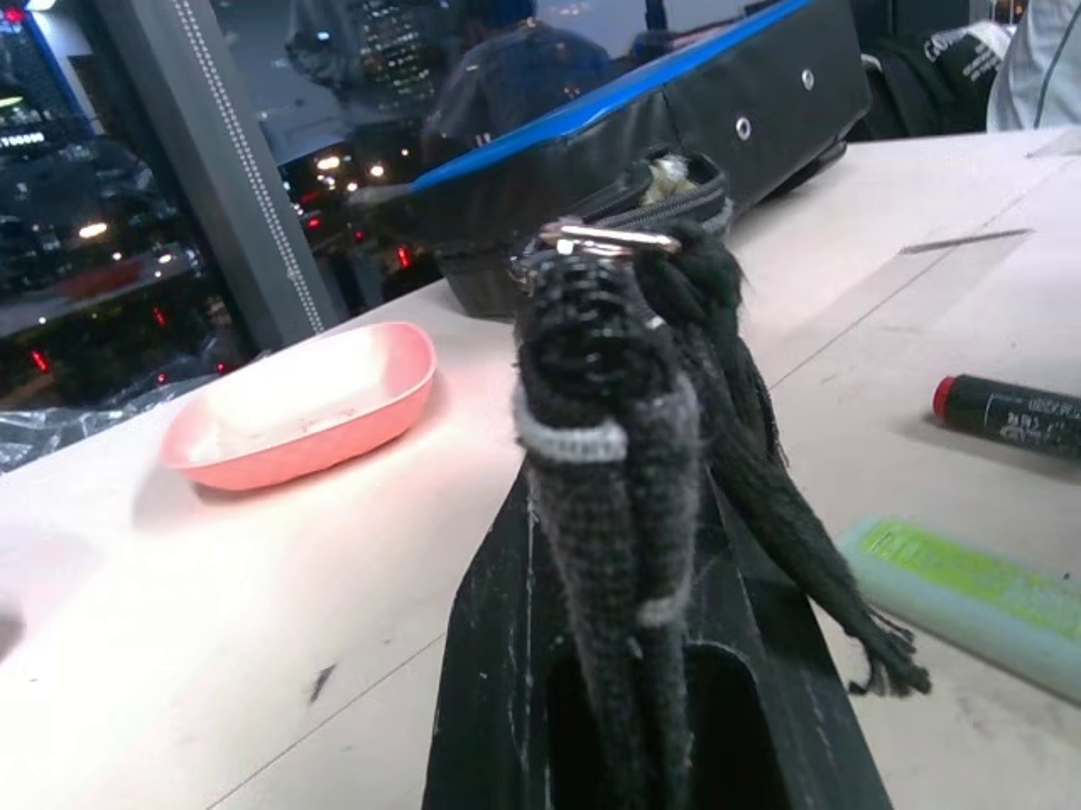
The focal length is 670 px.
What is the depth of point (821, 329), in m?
0.35
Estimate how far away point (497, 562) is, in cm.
7.1
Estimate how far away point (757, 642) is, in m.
0.06
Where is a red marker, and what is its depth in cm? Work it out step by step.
Position in the image: (1010, 414)
Edge pixels: (1003, 443), (1016, 385)
Span in pixels = sqrt((1016 - 1003)^2 + (443 - 385)^2) = 59 px
Real span ≈ 2.0 cm
Depth = focal length * real span / span in pixels = 670 * 2.0 / 59 = 22.7 cm
